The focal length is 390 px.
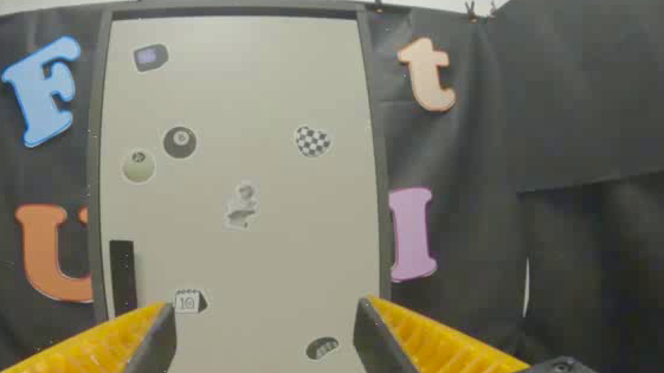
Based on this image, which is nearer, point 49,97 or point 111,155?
point 111,155

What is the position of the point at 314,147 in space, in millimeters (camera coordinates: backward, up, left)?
(-517, 60, 23)

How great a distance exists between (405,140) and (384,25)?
1.582 ft

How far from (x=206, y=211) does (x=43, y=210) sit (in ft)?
2.882

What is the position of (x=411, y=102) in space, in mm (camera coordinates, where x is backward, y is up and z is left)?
(-1281, 320, -279)

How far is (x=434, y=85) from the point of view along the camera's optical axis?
50.49 inches

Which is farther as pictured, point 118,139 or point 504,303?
point 504,303

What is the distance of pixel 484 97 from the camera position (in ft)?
4.158

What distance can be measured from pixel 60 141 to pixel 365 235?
3.479 feet

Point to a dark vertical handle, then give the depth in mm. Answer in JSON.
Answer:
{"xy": [122, 277], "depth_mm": 437}

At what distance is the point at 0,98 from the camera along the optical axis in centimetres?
97.1

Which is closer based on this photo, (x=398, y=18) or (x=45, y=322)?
(x=45, y=322)

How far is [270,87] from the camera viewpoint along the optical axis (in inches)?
20.12

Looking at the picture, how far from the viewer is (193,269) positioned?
18.33 inches

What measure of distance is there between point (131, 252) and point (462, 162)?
1119 millimetres

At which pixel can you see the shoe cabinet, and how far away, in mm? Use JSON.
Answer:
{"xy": [242, 230], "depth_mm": 485}

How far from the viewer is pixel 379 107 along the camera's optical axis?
0.546m

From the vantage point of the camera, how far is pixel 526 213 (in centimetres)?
119.8

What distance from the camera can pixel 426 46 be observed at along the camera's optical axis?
4.224 feet
